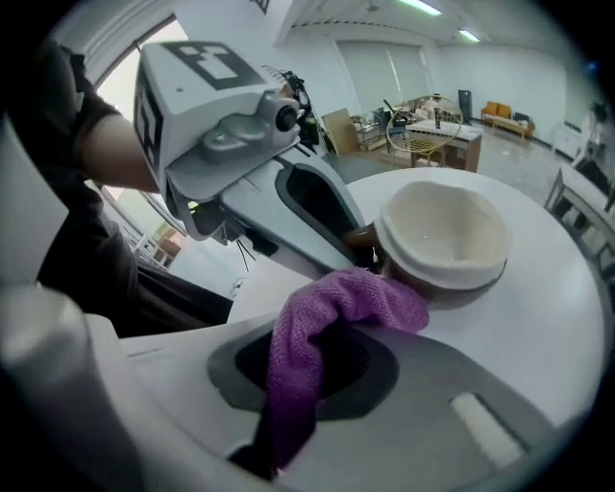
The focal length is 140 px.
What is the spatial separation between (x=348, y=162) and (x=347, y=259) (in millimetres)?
2388

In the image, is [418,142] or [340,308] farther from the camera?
[418,142]

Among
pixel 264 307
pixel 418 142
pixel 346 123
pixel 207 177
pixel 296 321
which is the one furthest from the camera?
pixel 346 123

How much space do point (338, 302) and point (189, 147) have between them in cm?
12.8

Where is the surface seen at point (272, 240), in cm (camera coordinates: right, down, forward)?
(-2.4, 0.0, 9.6)

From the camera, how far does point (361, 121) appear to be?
2272 mm

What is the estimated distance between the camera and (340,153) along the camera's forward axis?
8.411 feet

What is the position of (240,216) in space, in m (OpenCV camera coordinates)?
(-0.043, -0.016, 0.087)

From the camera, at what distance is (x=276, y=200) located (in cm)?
9.9

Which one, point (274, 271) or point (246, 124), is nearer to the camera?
point (246, 124)

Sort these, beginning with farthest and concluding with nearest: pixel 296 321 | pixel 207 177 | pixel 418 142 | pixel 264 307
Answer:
pixel 418 142, pixel 264 307, pixel 207 177, pixel 296 321

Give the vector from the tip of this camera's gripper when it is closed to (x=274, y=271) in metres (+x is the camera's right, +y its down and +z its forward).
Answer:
(-0.041, -0.010, 0.093)

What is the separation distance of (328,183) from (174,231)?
4.32 meters

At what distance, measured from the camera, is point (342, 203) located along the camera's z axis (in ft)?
0.41

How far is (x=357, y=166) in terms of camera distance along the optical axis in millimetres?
1861

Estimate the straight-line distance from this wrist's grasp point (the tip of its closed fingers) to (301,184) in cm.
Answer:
10.6

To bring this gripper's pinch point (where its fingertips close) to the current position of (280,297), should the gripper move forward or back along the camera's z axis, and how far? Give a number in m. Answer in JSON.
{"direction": "forward", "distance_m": 0.061}

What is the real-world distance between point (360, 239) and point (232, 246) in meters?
1.92

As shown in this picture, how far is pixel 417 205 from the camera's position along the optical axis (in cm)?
10.4

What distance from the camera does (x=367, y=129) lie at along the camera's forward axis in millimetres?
2389

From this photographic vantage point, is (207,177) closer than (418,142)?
Yes

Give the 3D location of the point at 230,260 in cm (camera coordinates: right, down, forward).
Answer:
(-90.3, 22.9, 155.8)

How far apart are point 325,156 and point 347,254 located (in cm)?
312.1

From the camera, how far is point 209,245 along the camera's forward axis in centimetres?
207.8

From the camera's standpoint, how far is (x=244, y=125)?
80 millimetres

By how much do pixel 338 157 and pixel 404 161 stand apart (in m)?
1.21

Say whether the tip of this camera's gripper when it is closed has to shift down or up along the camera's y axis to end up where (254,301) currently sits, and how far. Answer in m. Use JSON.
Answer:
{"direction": "down", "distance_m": 0.026}
